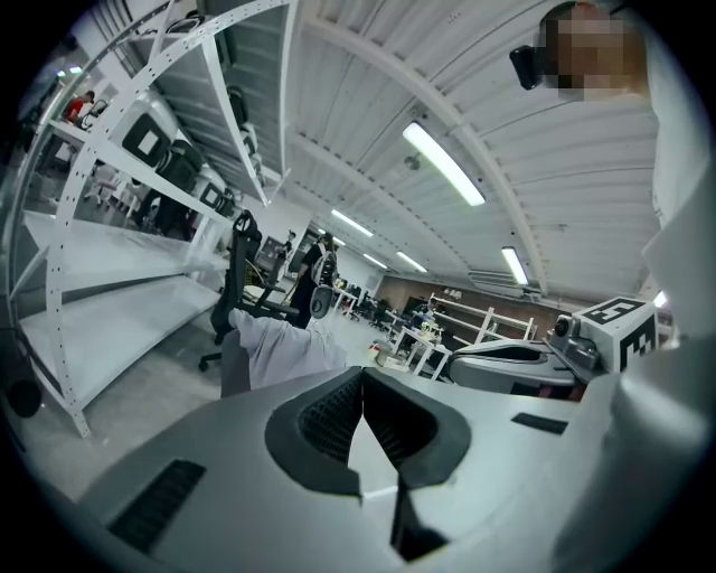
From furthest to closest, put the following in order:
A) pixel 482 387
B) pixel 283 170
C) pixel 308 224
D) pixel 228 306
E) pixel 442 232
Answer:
pixel 308 224 > pixel 442 232 > pixel 283 170 > pixel 228 306 > pixel 482 387

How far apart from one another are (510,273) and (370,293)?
3.738 metres

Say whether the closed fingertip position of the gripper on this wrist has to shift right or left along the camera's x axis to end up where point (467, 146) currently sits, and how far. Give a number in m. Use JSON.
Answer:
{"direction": "right", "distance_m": 1.039}

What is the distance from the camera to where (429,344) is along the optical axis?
235.8cm

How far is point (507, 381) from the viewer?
0.097m

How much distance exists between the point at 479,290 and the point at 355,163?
14.057 feet

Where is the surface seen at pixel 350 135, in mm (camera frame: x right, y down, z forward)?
(-140, -2134, 1965)

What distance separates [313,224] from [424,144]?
439.0cm

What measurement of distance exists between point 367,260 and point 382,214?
1450mm

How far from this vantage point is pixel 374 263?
4900mm

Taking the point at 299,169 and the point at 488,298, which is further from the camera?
the point at 488,298

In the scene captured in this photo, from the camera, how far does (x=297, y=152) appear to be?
2.703 metres

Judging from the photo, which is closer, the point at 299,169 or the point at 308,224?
the point at 299,169

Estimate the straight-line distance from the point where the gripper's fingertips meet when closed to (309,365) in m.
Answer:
0.363

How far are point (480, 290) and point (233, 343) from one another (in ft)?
16.842

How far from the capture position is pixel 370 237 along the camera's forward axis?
4.636 meters

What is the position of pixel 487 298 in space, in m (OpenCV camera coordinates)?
(3.333, 0.363, 3.842)

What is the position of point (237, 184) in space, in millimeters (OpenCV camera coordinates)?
(-1287, -1056, 1391)

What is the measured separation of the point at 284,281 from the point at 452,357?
5.596 metres

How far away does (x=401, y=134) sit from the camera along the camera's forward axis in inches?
64.31

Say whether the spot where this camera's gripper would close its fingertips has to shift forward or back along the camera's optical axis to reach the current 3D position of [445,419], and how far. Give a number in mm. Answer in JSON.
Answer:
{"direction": "back", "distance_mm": 62}

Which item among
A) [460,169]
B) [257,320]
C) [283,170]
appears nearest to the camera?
[257,320]

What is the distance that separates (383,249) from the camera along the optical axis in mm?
4713

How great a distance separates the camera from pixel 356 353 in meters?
2.750

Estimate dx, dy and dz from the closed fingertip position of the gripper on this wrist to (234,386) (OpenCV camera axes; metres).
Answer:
(-0.382, 0.251, 0.278)

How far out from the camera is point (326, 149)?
2.424 metres
